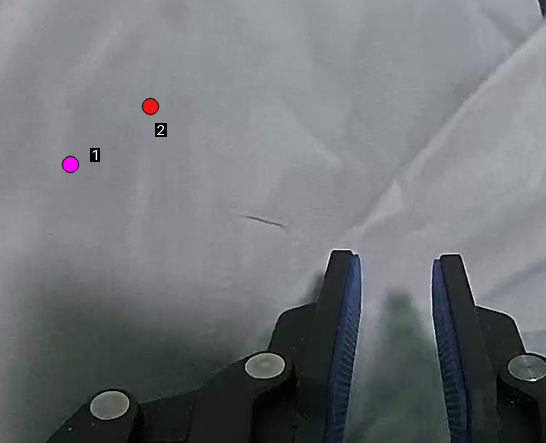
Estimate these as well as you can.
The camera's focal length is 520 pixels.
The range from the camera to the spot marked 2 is 13.6 cm.
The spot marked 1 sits 11.6 cm from the camera.
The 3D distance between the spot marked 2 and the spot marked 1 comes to 3.0 cm.
